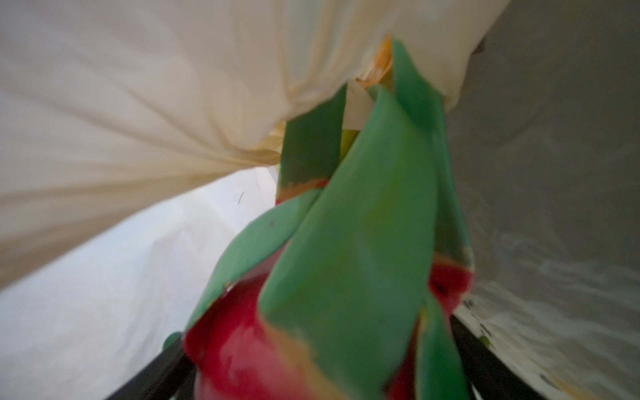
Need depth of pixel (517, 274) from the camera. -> approximately 8.9 cm
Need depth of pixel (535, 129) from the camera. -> approximately 6.4 cm
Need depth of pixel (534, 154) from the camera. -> approximately 6.7 cm
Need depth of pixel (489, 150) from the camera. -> approximately 8.0 cm
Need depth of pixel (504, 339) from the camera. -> approximately 11.2 cm
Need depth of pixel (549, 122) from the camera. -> approximately 6.0 cm
